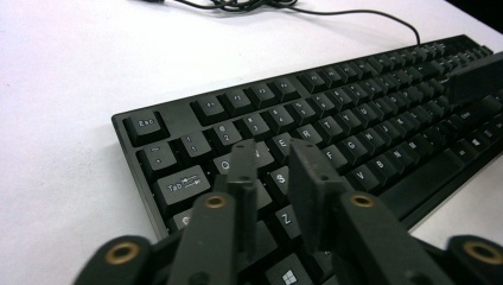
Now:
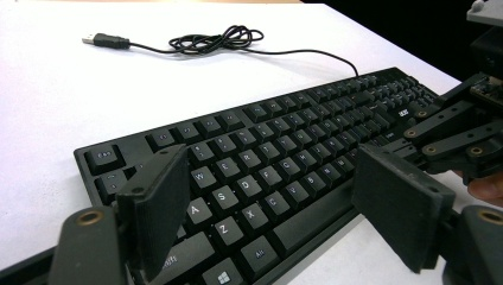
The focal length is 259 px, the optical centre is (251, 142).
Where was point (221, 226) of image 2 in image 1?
[283, 215]
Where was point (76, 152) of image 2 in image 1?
[114, 118]
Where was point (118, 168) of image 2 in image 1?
[161, 139]
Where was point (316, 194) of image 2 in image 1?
[386, 181]
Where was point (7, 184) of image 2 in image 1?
[41, 151]
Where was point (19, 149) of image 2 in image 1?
[52, 111]
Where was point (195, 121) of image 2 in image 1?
[245, 88]
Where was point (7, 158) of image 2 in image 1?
[40, 121]
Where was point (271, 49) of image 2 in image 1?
[320, 8]
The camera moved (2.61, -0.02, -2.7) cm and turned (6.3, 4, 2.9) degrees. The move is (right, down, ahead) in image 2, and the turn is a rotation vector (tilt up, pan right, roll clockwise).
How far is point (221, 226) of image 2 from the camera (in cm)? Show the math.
Match in image 1: (283, 215)
Lens distortion: small
With the camera's turn undone = (283, 215) rotated by (-6.3, -4, -2.9) degrees = (270, 245)
Parallax in x = 270 − 221 = 49 px
Pixels from centre = 270 − 251 = 19 px
Depth = (focal length × move right − pixels from centre × move ahead) ÷ parallax = (259 × 2.61 − 19 × (-2.7)) ÷ 49 = (675.99 − (-51.3)) ÷ 49 = 727.29 ÷ 49 = 14.8 cm
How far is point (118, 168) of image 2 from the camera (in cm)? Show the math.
Match in image 1: (161, 139)
Lens distortion: small
With the camera's turn undone = (161, 139) rotated by (-6.3, -4, -2.9) degrees = (140, 173)
Parallax in x = 140 − 118 = 22 px
Pixels from centre = 140 − 251 = -111 px
Depth = (focal length × move right − pixels from centre × move ahead) ÷ parallax = (259 × 2.61 − (-111) × (-2.7)) ÷ 22 = (675.99 − 299.7) ÷ 22 = 376.29 ÷ 22 = 17.1 cm
